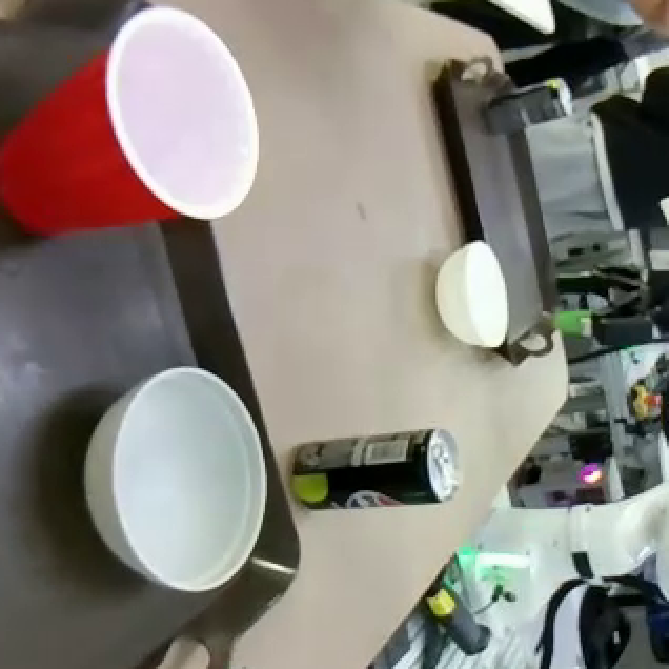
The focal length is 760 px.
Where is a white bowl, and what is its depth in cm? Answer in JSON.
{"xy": [177, 482], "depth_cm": 40.0}
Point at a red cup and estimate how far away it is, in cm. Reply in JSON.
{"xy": [173, 97], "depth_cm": 32.4}
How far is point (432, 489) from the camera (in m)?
0.49
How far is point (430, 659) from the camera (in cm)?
97.1
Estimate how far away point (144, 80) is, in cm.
31.2
